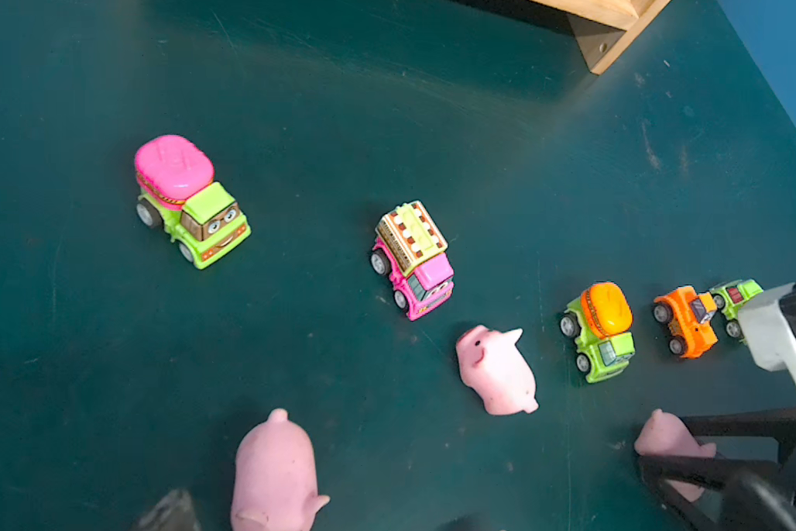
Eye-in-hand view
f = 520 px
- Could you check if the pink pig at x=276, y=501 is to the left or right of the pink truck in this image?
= left
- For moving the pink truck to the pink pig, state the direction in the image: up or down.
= down
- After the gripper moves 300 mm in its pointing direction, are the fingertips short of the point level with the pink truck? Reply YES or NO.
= NO
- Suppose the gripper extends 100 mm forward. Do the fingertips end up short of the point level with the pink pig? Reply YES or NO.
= NO
